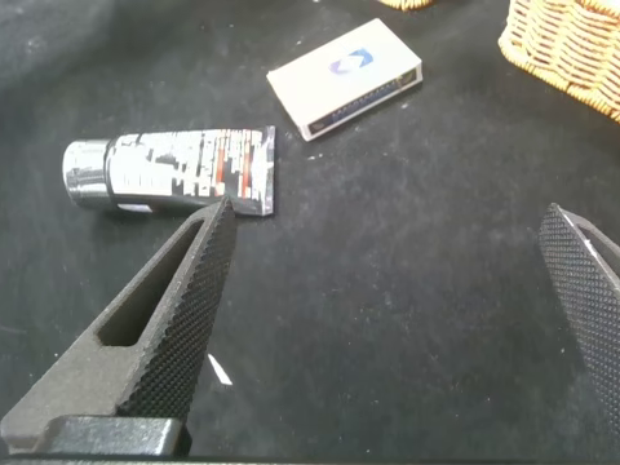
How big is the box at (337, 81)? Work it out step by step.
Actual size ≈ 9.6 cm
Edge pixels: (286, 108), (407, 47)
Size in the image = √((407 − 286)² + (108 − 47)²) = 136 px
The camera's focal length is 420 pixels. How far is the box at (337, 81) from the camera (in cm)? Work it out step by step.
Distance = focal length × actual size / size in the image = 420 × 9.6 / 136 = 29.6 cm
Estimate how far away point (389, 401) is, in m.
0.21
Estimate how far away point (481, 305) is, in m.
0.22
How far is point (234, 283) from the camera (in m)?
0.25
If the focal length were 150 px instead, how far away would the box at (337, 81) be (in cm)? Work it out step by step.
Distance = focal length × actual size / size in the image = 150 × 9.6 / 136 = 10.6 cm
